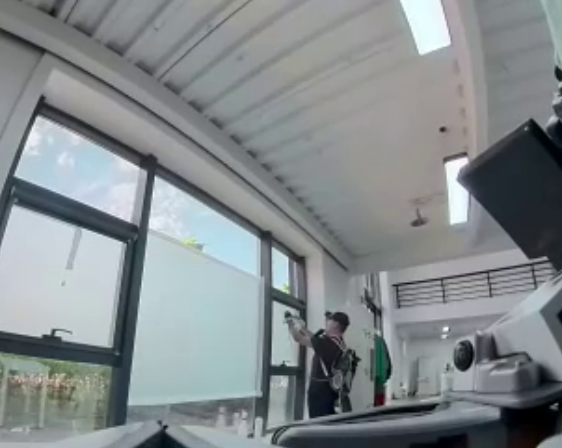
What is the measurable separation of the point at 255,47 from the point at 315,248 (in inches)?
99.39

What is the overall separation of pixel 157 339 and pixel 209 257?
34.94 inches

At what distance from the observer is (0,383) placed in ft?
2.304

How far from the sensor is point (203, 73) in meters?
1.844

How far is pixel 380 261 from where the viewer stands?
4.579 metres

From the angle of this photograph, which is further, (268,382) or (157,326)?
(268,382)

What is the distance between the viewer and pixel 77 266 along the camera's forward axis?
1266mm

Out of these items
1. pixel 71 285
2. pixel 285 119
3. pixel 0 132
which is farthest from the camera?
pixel 285 119

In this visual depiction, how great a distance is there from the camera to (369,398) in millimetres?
3355

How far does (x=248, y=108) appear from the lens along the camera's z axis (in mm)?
2169

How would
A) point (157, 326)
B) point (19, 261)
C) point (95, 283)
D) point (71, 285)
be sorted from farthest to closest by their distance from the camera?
point (157, 326) → point (95, 283) → point (71, 285) → point (19, 261)

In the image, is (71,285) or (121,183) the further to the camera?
(121,183)

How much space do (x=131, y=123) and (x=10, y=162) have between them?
3.082 ft

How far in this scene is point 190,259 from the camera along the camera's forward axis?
2.117 metres

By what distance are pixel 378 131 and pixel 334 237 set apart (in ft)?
6.335

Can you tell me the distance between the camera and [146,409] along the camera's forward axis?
1.357m

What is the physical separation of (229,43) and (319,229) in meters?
2.475

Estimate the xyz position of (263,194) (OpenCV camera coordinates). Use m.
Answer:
(-0.162, -0.285, 2.819)

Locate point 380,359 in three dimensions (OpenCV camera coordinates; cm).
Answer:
(164.9, 196.0, 425.8)

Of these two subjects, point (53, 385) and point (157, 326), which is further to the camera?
point (157, 326)

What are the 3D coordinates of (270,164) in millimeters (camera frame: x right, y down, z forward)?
(-82, -552, 2758)

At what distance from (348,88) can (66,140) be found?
1946 millimetres

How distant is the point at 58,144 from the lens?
1.388 meters
